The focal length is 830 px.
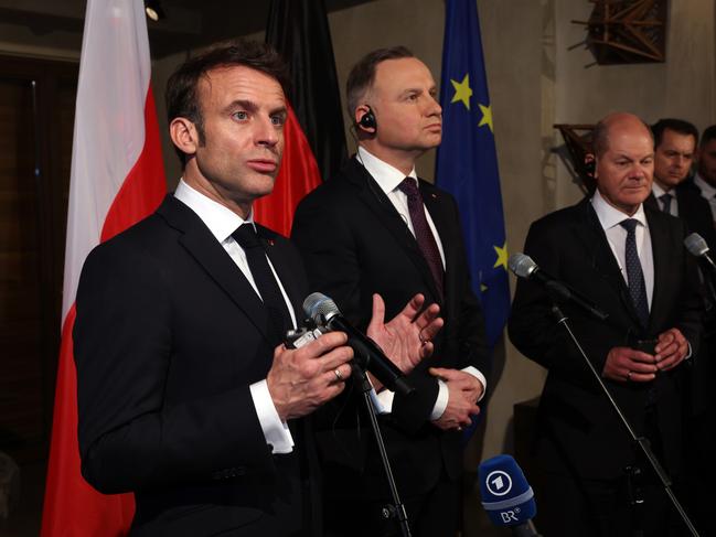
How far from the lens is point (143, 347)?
137cm

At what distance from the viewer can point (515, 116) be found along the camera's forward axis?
4.09m

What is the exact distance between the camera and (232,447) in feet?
4.45

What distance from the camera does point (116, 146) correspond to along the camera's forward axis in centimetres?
250

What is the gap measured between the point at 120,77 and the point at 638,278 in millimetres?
1754

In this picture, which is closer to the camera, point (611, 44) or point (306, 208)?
point (306, 208)

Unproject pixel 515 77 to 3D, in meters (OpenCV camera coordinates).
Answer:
(0.77, -0.93, 4.07)

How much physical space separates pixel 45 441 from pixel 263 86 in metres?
4.87

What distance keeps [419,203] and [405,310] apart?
2.35 feet

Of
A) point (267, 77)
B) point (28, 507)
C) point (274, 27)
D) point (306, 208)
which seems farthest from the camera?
point (28, 507)

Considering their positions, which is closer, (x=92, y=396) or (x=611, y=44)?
(x=92, y=396)

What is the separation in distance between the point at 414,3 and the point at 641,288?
237 cm

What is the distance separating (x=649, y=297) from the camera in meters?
2.71

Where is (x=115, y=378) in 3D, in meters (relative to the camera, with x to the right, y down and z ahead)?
(-0.40, 0.18, 1.37)

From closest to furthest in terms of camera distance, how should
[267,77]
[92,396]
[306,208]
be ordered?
[92,396], [267,77], [306,208]

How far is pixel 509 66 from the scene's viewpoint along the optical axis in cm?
408

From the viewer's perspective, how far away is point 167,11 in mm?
5375

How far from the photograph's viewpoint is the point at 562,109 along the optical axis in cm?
411

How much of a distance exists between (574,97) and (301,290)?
2.78 meters

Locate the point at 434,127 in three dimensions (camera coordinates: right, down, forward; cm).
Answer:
(22, -41, 245)

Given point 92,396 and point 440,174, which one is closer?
point 92,396

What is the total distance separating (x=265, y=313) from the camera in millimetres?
1518

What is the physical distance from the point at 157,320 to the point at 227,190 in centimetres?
32
